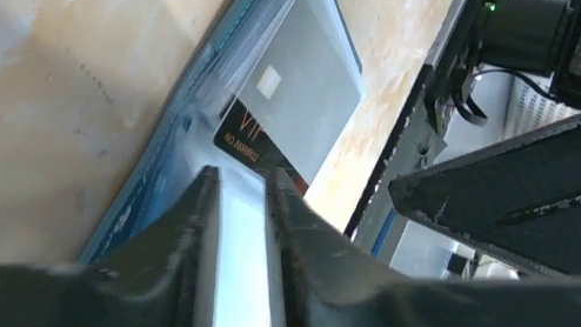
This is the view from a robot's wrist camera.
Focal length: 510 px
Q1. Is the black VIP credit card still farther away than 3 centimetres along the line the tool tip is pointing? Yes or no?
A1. no

